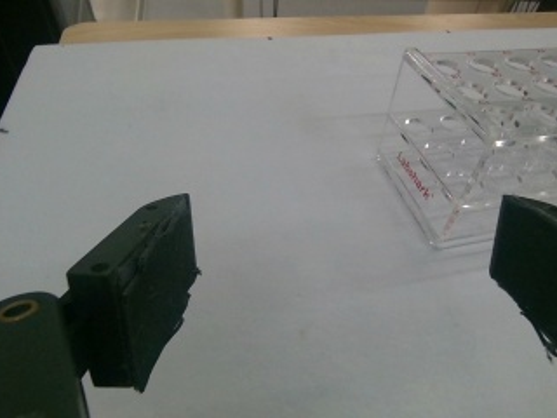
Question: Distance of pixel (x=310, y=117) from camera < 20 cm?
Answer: Nope

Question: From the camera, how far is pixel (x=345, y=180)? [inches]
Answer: 9.1 in from the camera.

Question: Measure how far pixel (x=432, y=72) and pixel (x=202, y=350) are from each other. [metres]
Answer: Best guess: 0.169 m.

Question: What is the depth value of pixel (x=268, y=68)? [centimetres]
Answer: I'd estimate 32.6 cm.

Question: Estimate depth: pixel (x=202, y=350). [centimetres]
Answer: Somewhere near 15.8 cm.

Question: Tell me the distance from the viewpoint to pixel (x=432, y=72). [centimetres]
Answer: Roughly 18.5 cm from the viewpoint.

